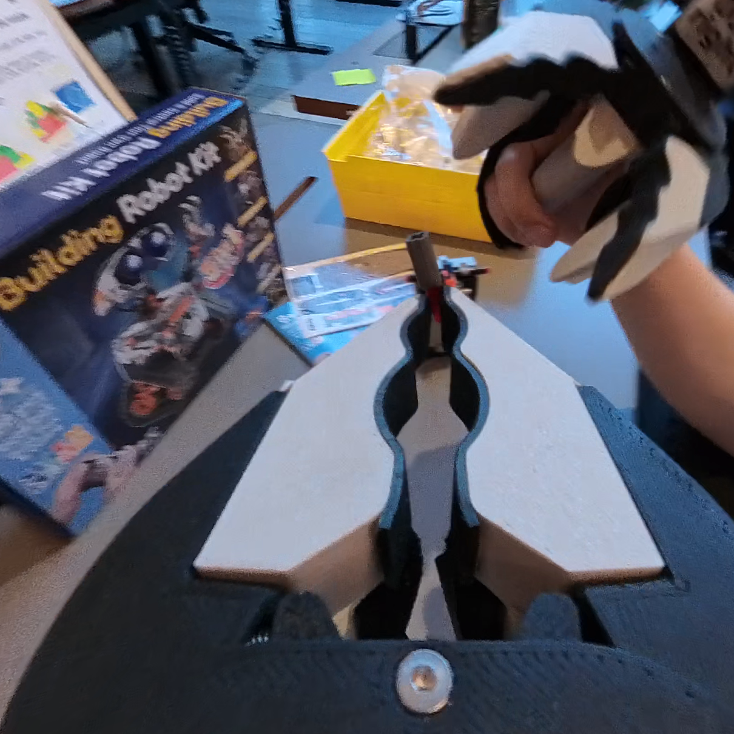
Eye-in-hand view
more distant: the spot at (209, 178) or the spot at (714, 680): The spot at (209, 178).
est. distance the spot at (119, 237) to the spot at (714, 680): 39.9 cm.
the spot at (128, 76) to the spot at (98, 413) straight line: 335.1 cm.
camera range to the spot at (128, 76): 301.8 cm.
